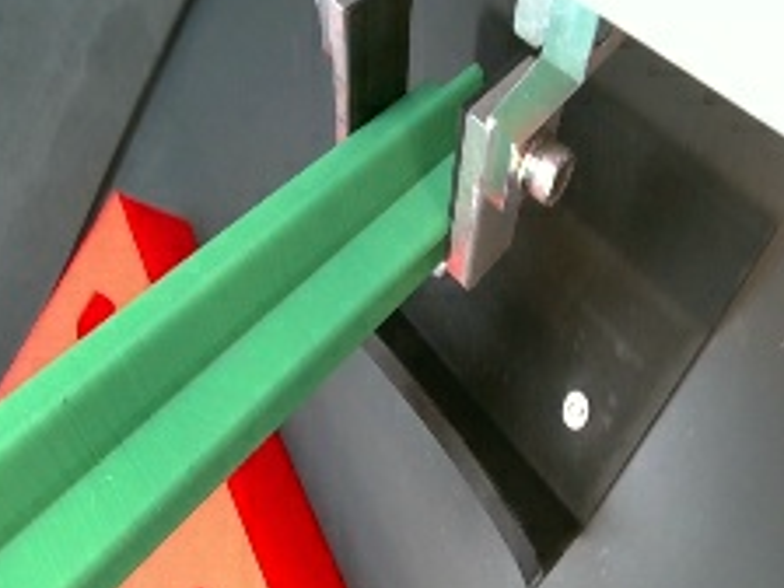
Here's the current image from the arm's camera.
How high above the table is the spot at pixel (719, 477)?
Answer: approx. 0.00 m
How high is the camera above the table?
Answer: approx. 0.23 m
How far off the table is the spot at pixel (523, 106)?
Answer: approx. 0.12 m
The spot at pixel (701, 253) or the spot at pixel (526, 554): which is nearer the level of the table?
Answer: the spot at pixel (701, 253)
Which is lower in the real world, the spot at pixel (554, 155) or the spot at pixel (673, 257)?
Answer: the spot at pixel (673, 257)
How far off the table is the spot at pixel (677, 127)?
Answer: approx. 0.00 m
